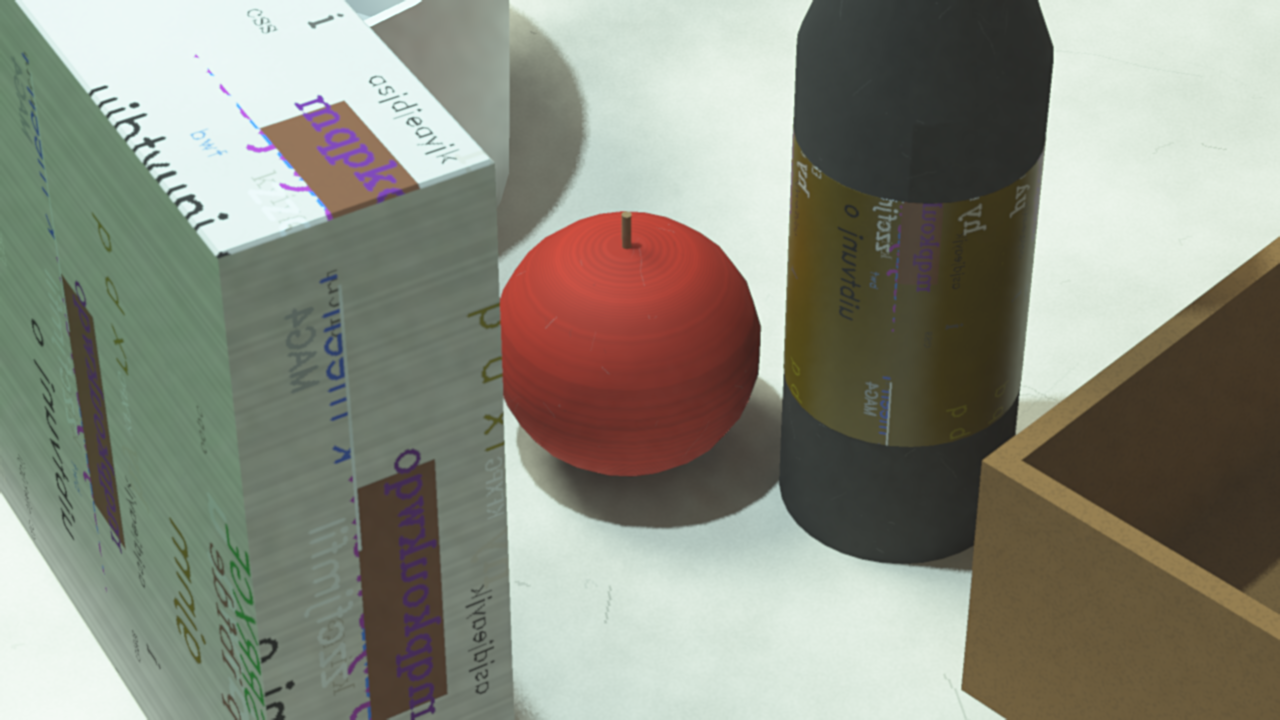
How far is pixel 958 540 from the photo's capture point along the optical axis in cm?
81.6

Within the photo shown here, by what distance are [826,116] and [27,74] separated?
0.602 ft

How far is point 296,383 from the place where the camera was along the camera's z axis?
24.57 inches

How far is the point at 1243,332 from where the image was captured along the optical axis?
2.600ft

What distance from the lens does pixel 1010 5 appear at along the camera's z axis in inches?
28.53

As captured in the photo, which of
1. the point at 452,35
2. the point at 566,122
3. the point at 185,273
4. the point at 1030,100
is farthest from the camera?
the point at 566,122

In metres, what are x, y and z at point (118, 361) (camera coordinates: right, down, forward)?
(-0.111, 0.000, 0.684)

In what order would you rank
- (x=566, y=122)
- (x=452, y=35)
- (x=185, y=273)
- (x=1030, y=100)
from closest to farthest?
(x=185, y=273), (x=1030, y=100), (x=452, y=35), (x=566, y=122)

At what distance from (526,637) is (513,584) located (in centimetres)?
1.9

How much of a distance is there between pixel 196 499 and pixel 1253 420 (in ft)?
0.964

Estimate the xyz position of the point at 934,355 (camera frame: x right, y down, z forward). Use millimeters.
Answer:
(71, -1, 771)

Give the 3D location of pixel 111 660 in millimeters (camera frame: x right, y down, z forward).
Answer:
(-129, 73, 787)

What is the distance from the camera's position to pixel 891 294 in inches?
29.92

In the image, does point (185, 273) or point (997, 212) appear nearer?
point (185, 273)

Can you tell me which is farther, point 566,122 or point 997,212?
point 566,122

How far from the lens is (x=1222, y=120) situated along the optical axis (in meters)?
0.961

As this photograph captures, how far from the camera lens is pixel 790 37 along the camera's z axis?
3.262 feet

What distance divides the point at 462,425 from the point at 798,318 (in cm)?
15.3

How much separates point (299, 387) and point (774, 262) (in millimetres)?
304

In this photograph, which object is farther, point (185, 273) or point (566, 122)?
point (566, 122)

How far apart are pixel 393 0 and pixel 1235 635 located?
0.391 meters

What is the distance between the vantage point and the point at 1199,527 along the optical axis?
82.2cm

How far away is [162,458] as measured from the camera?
67.9 centimetres
